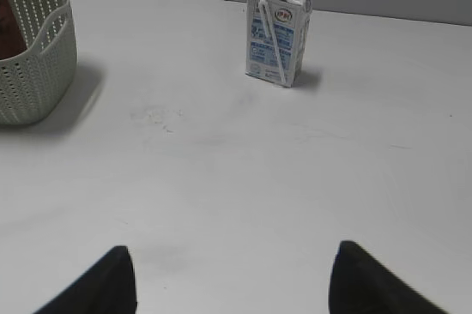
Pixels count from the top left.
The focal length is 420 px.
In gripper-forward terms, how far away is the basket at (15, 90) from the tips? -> 13 inches
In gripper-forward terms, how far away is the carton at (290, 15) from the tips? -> 16 inches
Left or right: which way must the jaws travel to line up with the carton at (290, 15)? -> right
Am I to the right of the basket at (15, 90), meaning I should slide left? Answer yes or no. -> yes
